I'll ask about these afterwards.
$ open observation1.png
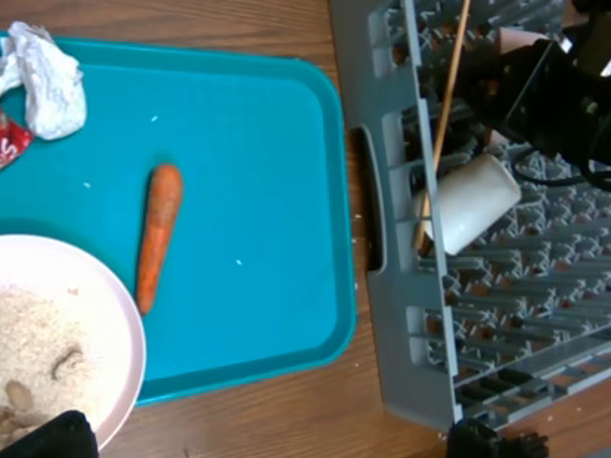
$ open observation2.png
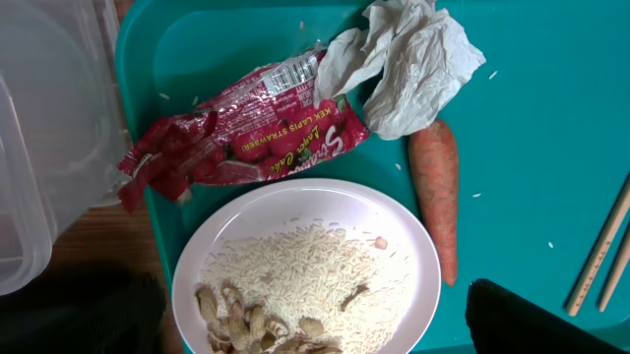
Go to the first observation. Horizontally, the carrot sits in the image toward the left.
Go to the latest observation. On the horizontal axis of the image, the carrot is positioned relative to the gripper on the right.
